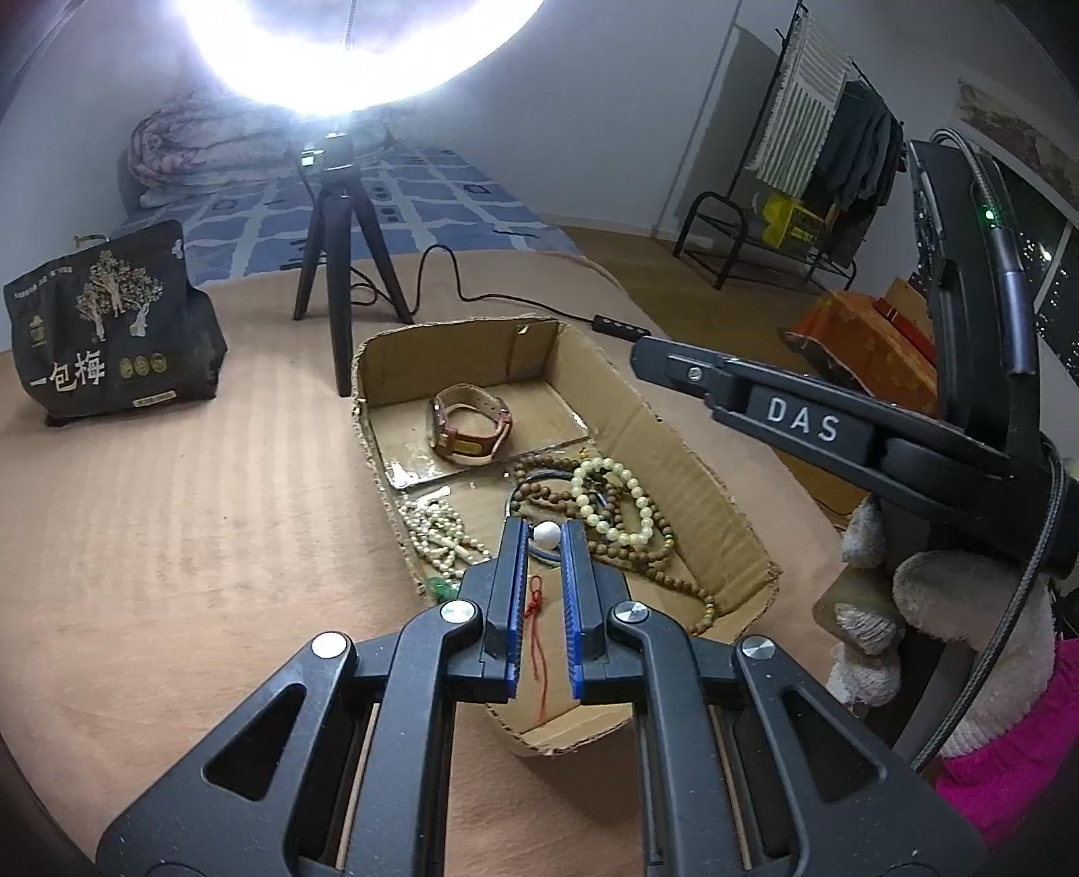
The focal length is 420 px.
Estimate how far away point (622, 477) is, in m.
0.27
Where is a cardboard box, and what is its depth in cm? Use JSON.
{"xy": [567, 397], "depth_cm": 33.2}
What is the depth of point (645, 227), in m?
1.89
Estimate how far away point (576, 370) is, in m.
0.32
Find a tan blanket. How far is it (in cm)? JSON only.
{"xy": [189, 519], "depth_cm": 18.9}
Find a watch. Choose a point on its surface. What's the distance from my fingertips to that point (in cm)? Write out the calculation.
Where the fingertips would meet: at (539, 534), depth ~ 13.1 cm
Watch: at (466, 448), depth ~ 26.0 cm
Ahead = object depth - fingertip depth = 26.0 - 13.1 = 12.9 cm
Right of the fingertips ~ -4.7 cm
Down from the fingertips ~ -2.0 cm
Distance = sqrt(ahead**2 + right**2 + down**2) = sqrt(12.9**2 + (-4.7)**2 + (-2.0)**2) = 13.9 cm
